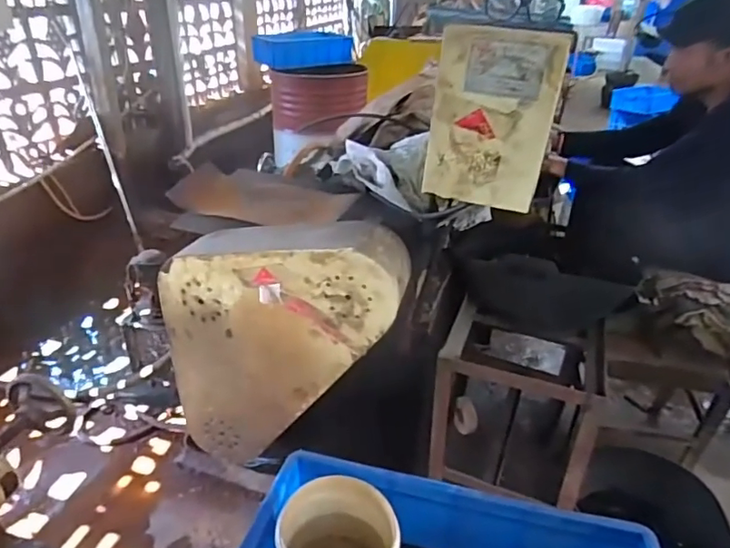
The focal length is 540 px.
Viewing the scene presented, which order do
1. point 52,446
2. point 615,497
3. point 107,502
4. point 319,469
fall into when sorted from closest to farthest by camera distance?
point 319,469 → point 615,497 → point 107,502 → point 52,446

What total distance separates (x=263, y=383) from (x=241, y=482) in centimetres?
50.5

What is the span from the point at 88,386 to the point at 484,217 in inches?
62.57

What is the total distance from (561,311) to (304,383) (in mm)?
689

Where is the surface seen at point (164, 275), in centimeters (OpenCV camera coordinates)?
(-48.9, 0.4, 129.3)

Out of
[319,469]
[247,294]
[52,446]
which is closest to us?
[319,469]

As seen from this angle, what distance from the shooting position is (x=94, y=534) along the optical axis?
1.505 meters

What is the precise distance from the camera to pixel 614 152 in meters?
1.872

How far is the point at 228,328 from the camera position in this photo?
1.281 meters

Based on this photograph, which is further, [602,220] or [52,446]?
[52,446]

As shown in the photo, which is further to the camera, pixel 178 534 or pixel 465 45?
pixel 178 534

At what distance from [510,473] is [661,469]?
0.498 metres

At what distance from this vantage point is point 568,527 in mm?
752

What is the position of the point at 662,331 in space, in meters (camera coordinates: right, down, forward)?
(0.894, 0.176, 1.648)

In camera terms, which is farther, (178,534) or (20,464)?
(20,464)

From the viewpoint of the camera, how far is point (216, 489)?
167.3 cm

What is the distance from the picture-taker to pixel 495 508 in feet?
2.501

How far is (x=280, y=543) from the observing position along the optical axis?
0.684 meters

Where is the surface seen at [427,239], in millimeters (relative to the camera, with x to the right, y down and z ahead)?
(139, -78, 1226)

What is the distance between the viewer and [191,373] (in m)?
1.395

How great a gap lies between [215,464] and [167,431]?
0.994 ft

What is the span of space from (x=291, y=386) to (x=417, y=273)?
16.67 inches

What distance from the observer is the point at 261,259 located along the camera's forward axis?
46.55 inches
